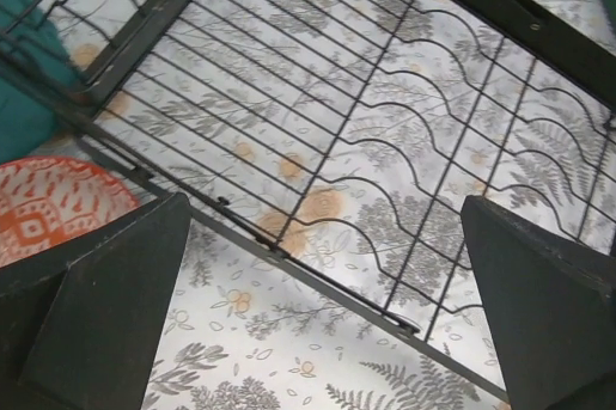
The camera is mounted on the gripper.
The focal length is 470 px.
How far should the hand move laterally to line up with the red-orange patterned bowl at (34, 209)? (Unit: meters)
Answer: Left: 0.185 meters.
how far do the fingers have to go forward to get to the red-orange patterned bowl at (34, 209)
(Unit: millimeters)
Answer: 74 millimeters.
